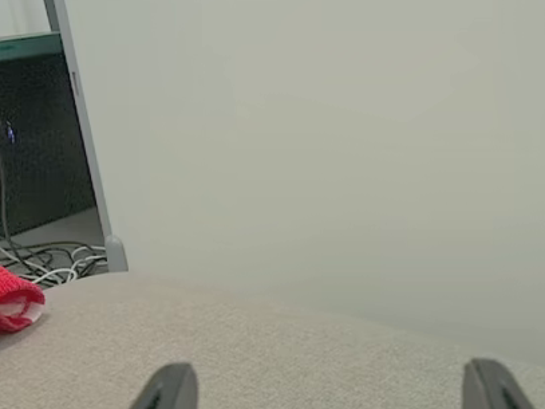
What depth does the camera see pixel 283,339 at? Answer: ~505 millimeters.
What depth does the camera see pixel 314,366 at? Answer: ~457 millimeters.
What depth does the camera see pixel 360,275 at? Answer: ~867 millimeters.
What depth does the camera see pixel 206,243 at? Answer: ~1038 millimeters.
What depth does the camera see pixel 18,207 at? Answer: ~2040 millimeters.
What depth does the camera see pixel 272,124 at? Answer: ~892 millimeters.
